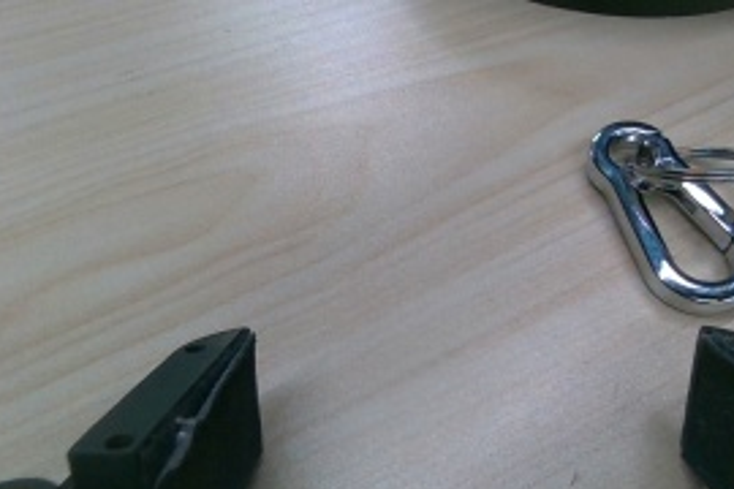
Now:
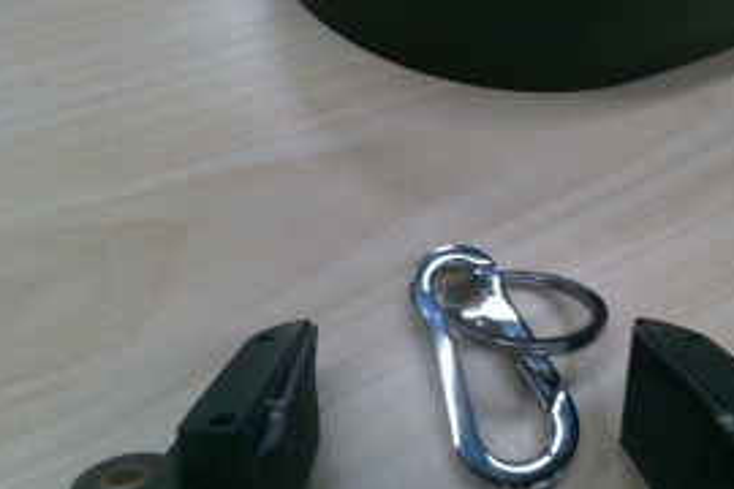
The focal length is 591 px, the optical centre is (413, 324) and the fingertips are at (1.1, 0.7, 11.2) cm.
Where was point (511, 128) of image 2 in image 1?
[643, 45]
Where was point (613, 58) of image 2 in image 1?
out of view
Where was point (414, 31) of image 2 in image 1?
out of view
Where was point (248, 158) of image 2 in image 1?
[417, 76]
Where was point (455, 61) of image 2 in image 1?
out of view
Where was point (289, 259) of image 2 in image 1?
[471, 147]
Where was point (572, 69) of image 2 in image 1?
out of view
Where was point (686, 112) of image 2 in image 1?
out of view
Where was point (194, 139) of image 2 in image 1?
[368, 63]
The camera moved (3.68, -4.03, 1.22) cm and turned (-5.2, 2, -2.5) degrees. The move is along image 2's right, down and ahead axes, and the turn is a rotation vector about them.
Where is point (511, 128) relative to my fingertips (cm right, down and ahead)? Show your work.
Match in image 1: (643, 45)
Lens distortion: small
With the camera's turn undone = (643, 45) rotated by (5.2, -2, 2.5) degrees = (643, -9)
Shift in y = -9 - 128 = -137 px
Pixels from centre = -9 - 324 = -333 px
Depth = (focal length * move down - pixels from centre * move ahead) / shift = (591 * (-4.03) - (-333) * 1.22) / (-137) = (-2381.73 - (-406.26)) / (-137) = -1975.47 / (-137) = 14.4 cm
Right of the camera = (x - centre x) * depth / focal length = (511 - 413) * 14.4 / 591 = 2.4 cm
Down from the camera = (y - centre y) * depth / focal length = (128 - 324) * 14.4 / 591 = -4.8 cm
Offset = (right, down, depth) - fingertips = (2.4, -4.8, 14.4) - (1.1, 0.7, 11.2) = (1.3, -5.5, 3.2) cm
Between the fingers? no
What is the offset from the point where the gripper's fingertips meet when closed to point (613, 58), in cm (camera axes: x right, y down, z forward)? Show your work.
Match in image 1: out of view, so can't triangulate
Depth: about 13.9 cm
Right of the camera = (x - centre x) * depth / focal length = (613 - 413) * 13.9 / 591 = 4.7 cm
Down from the camera = (y - centre y) * depth / focal length = (58 - 324) * 13.9 / 591 = -6.3 cm
Offset = (right, down, depth) - fingertips = (4.7, -6.3, 13.9) - (1.1, 0.7, 11.2) = (3.6, -7.0, 2.7) cm
Between the fingers? no
